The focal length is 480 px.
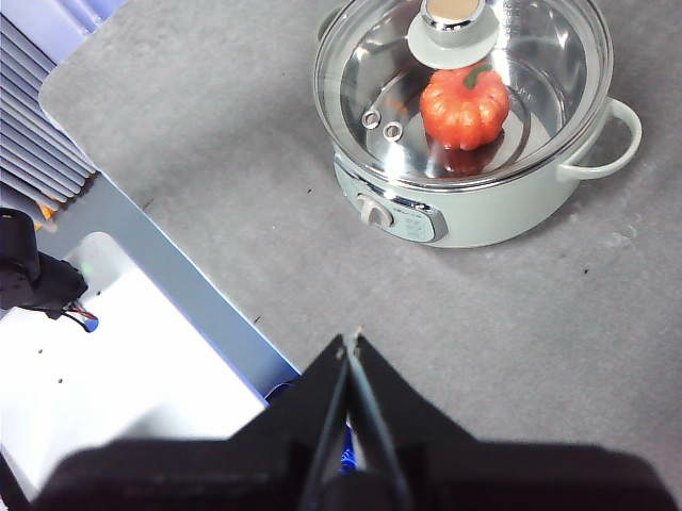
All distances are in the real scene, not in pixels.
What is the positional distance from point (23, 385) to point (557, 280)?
58.2cm

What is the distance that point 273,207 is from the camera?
0.559m

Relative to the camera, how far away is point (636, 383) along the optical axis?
16.01 inches

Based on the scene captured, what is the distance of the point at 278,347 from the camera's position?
0.494 metres

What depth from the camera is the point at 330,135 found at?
41.8cm

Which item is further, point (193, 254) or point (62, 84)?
point (62, 84)

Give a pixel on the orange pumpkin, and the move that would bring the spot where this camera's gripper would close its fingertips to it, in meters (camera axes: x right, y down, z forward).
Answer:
(465,108), offset (0.101, -0.153, 0.287)

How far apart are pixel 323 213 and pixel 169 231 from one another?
19.1 centimetres

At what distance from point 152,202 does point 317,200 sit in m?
0.215

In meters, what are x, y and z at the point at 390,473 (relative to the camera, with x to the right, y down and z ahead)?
(0.007, 0.035, 0.077)

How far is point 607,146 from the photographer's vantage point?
0.490 m

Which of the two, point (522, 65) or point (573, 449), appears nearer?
point (573, 449)

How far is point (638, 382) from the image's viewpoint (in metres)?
0.407

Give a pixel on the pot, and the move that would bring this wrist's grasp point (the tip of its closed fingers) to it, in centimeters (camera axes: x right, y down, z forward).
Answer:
(501, 212), offset (12.5, -6.0, 26.2)

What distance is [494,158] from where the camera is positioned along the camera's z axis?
0.469 m

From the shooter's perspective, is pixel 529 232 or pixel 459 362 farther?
pixel 529 232

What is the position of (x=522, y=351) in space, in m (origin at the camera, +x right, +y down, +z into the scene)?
(0.157, 0.089, 0.438)

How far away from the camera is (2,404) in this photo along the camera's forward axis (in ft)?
1.770

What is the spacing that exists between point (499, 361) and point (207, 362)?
292 millimetres
